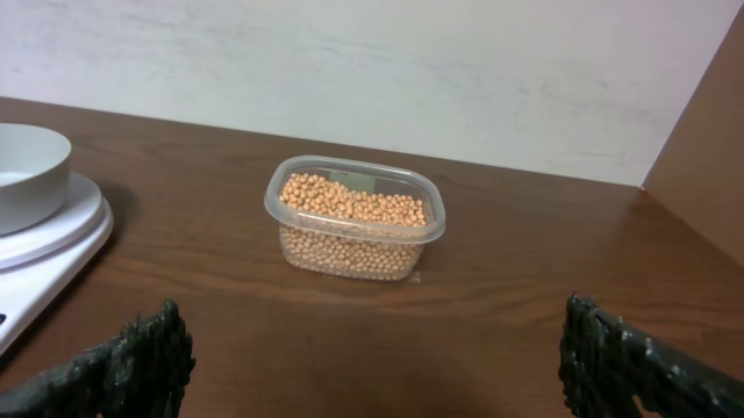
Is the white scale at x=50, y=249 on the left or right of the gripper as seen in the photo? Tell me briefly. Left, no doubt.
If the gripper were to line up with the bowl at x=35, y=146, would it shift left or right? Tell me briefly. Going by the photo, left.
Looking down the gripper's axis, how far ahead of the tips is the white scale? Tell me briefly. Roughly 16.5 cm ahead of the tips.
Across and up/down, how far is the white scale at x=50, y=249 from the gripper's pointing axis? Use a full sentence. It's 23.6 cm left and 7.2 cm down in the gripper's frame.
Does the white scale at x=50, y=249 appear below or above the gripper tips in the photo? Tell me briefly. In the photo, the white scale at x=50, y=249 is above the gripper tips.
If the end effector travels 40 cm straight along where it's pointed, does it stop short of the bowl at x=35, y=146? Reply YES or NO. NO
